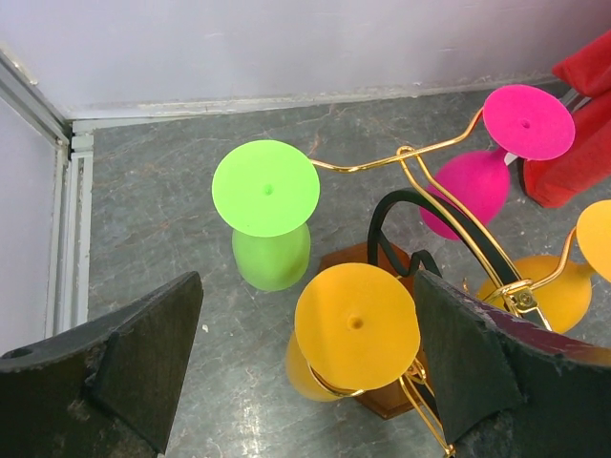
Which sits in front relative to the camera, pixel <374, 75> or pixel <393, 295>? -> Pixel <393, 295> is the nearer one.
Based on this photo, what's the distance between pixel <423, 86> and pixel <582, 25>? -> Roughly 23.4 centimetres in a straight line.
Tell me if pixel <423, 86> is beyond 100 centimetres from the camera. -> No
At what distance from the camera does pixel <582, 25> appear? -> 54.2 centimetres, roughly.
